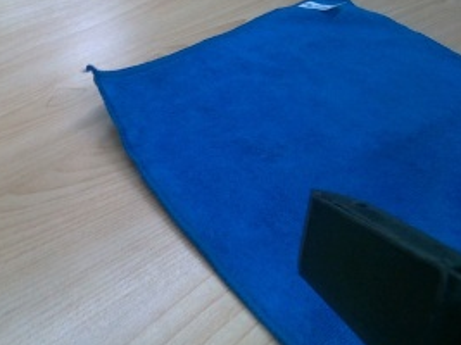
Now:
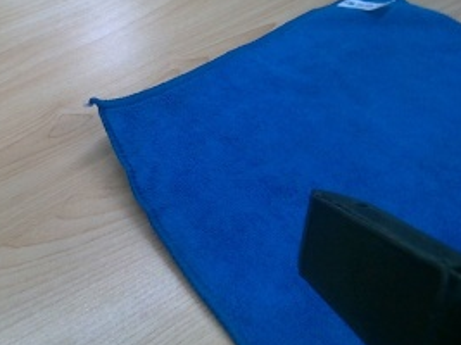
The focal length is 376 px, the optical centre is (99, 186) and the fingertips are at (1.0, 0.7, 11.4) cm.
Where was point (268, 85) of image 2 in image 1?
[240, 68]
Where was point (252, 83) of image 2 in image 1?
[227, 66]
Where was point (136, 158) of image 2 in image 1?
[127, 119]
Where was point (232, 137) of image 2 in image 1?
[209, 108]
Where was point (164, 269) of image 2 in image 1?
[154, 211]
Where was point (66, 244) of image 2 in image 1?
[65, 191]
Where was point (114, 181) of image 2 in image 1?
[107, 142]
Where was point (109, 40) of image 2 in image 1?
[100, 29]
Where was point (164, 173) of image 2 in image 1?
[151, 135]
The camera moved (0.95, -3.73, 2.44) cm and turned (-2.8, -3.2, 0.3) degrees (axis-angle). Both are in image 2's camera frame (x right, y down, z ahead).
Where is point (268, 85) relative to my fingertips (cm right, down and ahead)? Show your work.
Match in image 1: (240, 68)
Lens distortion: small
Without the rotation = (240, 68) rotated by (2.8, 3.2, -0.3) degrees = (266, 44)
Disparity in y = 44 - 85 = -41 px
Pixels from centre = 44 - 186 = -142 px
Depth = (focal length * move down - pixels from centre * move ahead) / disparity = (376 * (-3.73) - (-142) * 2.44) / (-41) = (-1402.48 - (-346.48)) / (-41) = -1056 / (-41) = 25.8 cm
Right of the camera = (x - centre x) * depth / focal length = (268 - 99) * 25.8 / 376 = 11.6 cm
Down from the camera = (y - centre y) * depth / focal length = (85 - 186) * 25.8 / 376 = -6.9 cm
From the fingertips = (right, down, depth) - fingertips = (11.6, -6.9, 25.8) - (1.0, 0.7, 11.4) = (10.6, -7.6, 14.4) cm
Would closing now pinch that exact spot? no
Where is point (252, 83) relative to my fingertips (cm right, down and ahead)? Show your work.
Match in image 1: (227, 66)
Lens distortion: small
Without the rotation = (227, 66) rotated by (2.8, 3.2, -0.3) degrees = (253, 42)
Disparity in y = 42 - 83 = -41 px
Pixels from centre = 42 - 186 = -144 px
Depth = (focal length * move down - pixels from centre * move ahead) / disparity = (376 * (-3.73) - (-144) * 2.44) / (-41) = (-1402.48 - (-351.36)) / (-41) = -1051.12 / (-41) = 25.6 cm
Right of the camera = (x - centre x) * depth / focal length = (252 - 99) * 25.6 / 376 = 10.4 cm
Down from the camera = (y - centre y) * depth / focal length = (83 - 186) * 25.6 / 376 = -7.0 cm
From the fingertips = (right, down, depth) - fingertips = (10.4, -7.0, 25.6) - (1.0, 0.7, 11.4) = (9.4, -7.7, 14.2) cm
Would closing now pinch that exact spot? no
